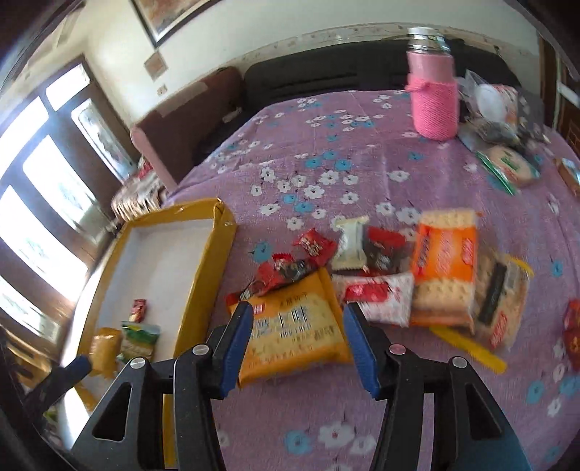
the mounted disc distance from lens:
No mounted disc in this image.
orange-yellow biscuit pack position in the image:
column 293, row 333
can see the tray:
Yep.
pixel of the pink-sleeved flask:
column 433, row 97
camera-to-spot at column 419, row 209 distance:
21.1 centimeters.
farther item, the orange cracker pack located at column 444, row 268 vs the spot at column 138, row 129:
The spot at column 138, row 129.
